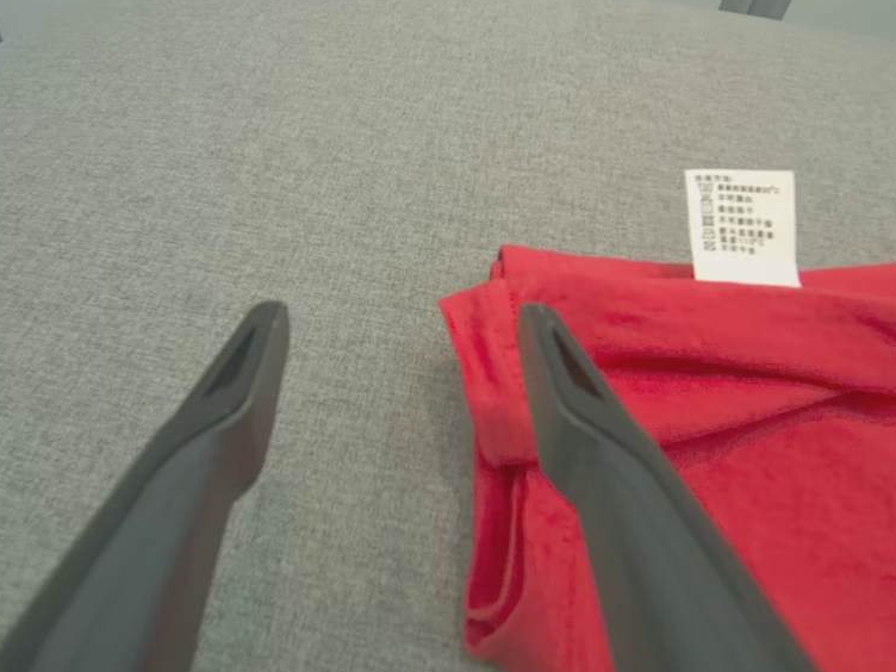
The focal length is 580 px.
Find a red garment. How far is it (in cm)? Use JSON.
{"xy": [890, 411], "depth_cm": 14.1}
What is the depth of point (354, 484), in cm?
14.0
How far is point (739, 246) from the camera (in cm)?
13.9
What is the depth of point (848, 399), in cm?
14.0
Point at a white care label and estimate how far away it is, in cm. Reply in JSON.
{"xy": [742, 209], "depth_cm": 14.2}
